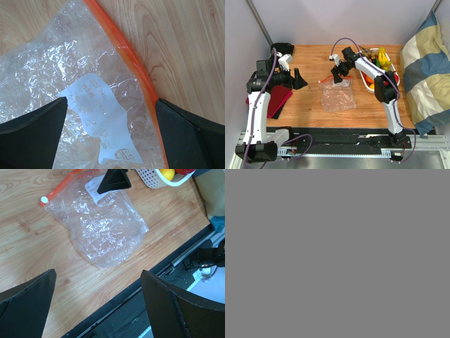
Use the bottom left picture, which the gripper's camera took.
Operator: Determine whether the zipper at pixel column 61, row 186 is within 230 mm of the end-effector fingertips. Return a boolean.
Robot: false
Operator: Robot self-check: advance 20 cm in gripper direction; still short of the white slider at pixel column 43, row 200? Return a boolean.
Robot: true
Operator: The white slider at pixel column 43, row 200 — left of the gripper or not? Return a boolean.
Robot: true
